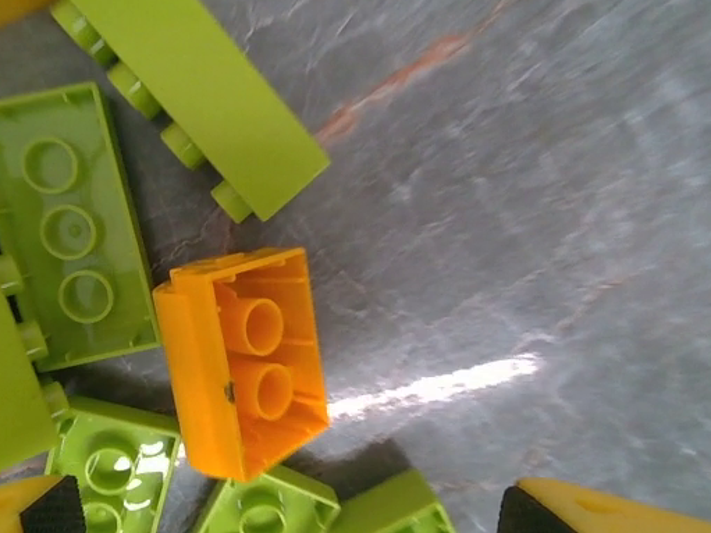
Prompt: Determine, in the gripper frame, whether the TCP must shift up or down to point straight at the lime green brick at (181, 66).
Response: up

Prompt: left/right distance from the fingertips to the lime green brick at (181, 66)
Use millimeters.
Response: 22 mm to the left

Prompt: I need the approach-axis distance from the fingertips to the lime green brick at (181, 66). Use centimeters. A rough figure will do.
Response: 5 cm

